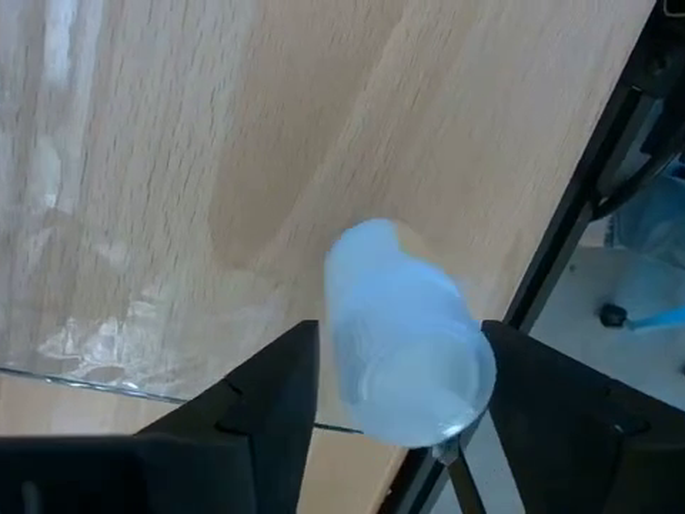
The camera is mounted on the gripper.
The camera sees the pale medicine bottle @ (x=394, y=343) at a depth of 0.091 m.
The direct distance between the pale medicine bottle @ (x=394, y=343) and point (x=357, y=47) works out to 0.082 m.
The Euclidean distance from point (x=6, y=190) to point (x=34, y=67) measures 0.035 m.
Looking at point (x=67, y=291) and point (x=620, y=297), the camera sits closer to point (x=67, y=291).
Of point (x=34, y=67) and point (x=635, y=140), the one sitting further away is point (x=635, y=140).
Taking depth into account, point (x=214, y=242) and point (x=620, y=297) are 1.367 m apart.
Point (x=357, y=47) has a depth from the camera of 0.125 m.
